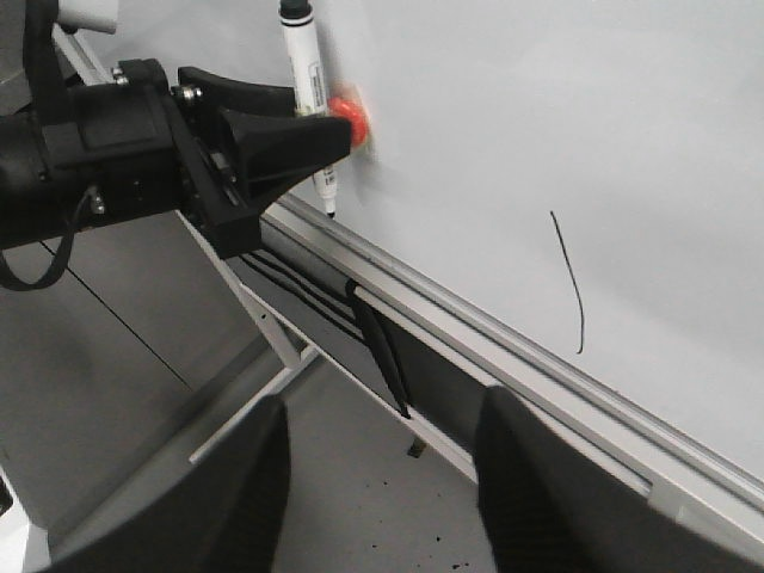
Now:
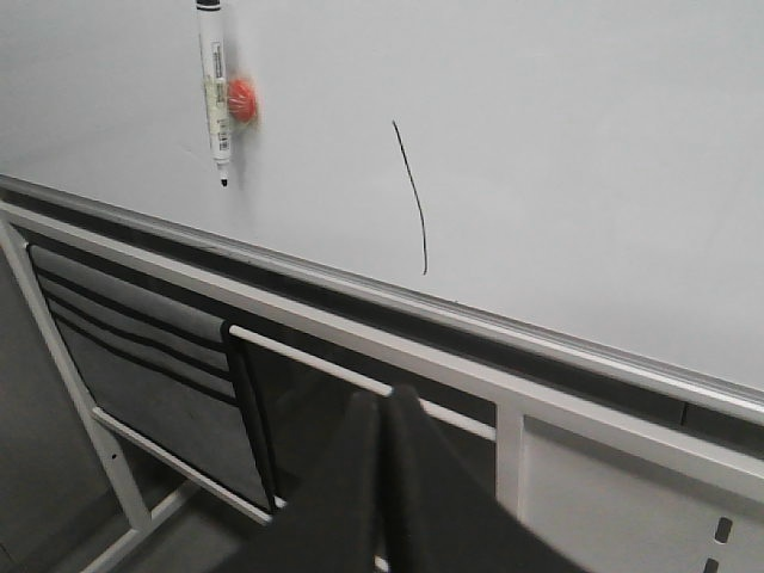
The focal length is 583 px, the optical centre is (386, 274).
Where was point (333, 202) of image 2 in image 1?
[466, 248]
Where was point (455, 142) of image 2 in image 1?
[642, 259]
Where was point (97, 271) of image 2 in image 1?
hidden
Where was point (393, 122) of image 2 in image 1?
[551, 213]
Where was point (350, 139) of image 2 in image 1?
[489, 201]
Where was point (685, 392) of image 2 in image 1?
out of view
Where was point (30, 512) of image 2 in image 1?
[201, 355]
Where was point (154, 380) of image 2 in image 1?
[288, 295]
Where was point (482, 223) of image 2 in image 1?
[668, 346]
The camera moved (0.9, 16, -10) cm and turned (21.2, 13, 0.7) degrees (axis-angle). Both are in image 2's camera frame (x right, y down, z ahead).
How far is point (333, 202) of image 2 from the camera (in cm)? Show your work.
Match in image 1: (466, 248)
Lens distortion: small
With the camera's turn undone = (466, 248) rotated by (-21.2, -13, -0.7) degrees = (333, 471)
Shift in y = 471 - 202 = 269 px
Pixels from centre = 471 - 274 = 197 px
Depth = (focal length * move down - pixels from centre * move ahead) / shift = (583 * 16 - 197 * (-10)) / 269 = (9328 - (-1970)) / 269 = 11298 / 269 = 42.0 cm
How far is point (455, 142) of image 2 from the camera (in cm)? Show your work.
Match in image 1: (642, 259)
Lens distortion: small
With the camera's turn undone = (642, 259) rotated by (-21.2, -13, -0.7) degrees = (506, 475)
Shift in y = 475 - 142 = 333 px
Pixels from centre = 475 - 274 = 201 px
Depth = (focal length * move down - pixels from centre * move ahead) / shift = (583 * 16 - 201 * (-10)) / 333 = (9328 - (-2010)) / 333 = 11338 / 333 = 34.0 cm
